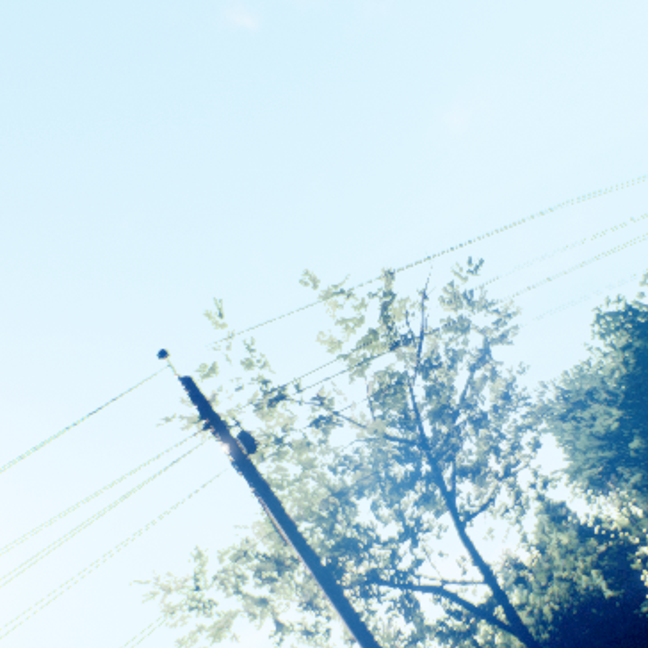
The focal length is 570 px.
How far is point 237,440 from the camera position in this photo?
9.59 m

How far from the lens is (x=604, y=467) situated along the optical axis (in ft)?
181

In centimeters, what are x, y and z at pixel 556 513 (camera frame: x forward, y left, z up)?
(6804, -3038, -2487)

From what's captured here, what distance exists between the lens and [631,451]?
2036 inches

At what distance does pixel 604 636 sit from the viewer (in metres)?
48.6

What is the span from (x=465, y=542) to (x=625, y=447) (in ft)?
145

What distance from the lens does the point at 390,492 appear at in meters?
22.6

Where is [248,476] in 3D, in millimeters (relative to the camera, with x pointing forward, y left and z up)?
(8852, 1133, -2403)

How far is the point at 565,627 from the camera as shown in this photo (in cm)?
4641

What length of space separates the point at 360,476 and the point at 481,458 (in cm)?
672

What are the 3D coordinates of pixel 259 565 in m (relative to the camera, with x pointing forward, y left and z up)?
(22.24, 2.56, -9.72)

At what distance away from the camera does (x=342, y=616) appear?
22.3 feet

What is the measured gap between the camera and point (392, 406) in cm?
2178

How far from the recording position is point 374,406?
78.5ft
